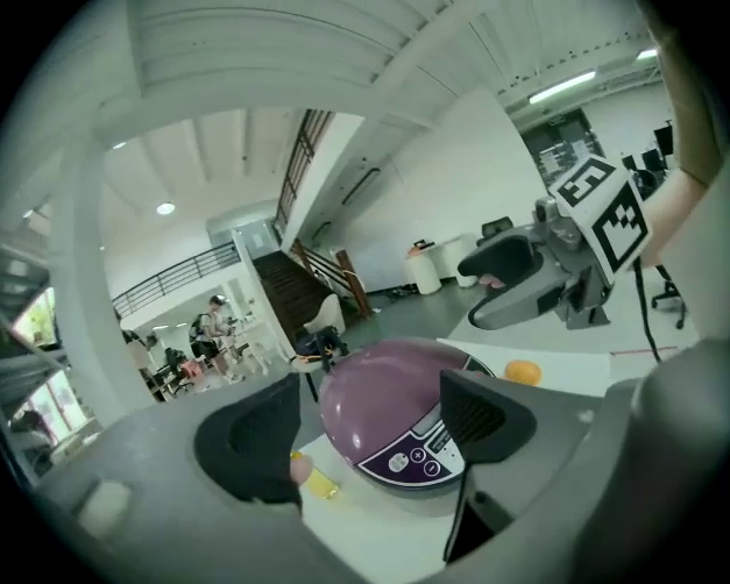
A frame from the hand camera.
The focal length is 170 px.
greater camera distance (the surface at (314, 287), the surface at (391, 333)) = surface at (314, 287)
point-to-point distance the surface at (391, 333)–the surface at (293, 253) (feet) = 13.6
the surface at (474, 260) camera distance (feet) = 0.7
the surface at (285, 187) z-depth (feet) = 12.3
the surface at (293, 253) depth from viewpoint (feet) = 16.5
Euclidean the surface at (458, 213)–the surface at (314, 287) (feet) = 10.8
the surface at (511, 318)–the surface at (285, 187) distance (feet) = 16.2
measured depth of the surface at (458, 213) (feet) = 7.6
